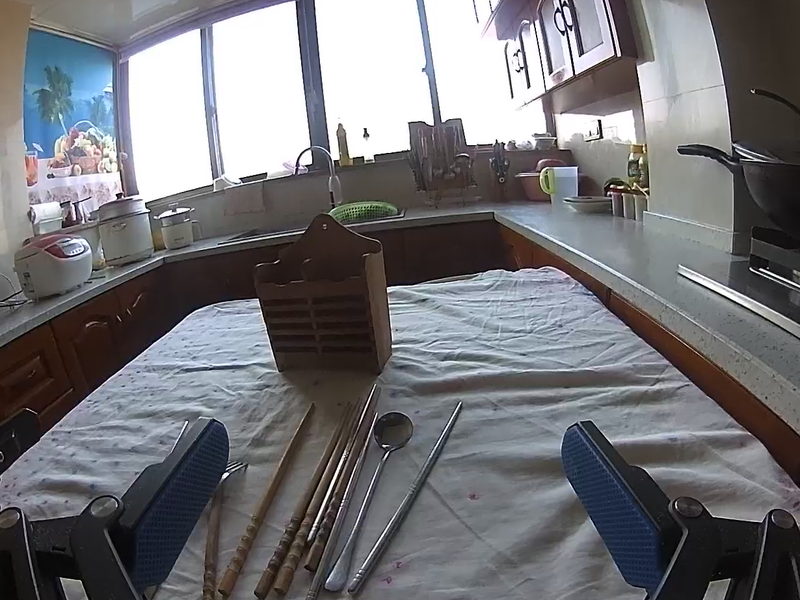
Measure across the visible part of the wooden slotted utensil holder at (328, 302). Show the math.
Real span ≈ 19.3 cm
Edge pixels: (314, 218), (329, 371)
Span in the image = √((329 - 314)² + (371 - 218)²) = 154 px
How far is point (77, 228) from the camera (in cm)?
152.6
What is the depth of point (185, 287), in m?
1.61
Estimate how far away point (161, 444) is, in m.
0.35
